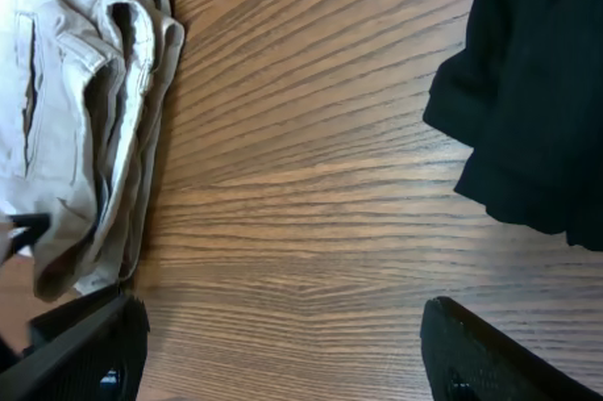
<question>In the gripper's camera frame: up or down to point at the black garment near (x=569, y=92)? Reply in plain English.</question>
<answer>Camera frame says up.</answer>
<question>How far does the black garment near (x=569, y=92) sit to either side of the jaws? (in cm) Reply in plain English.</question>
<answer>My estimate is 10.9 centimetres to the right.</answer>
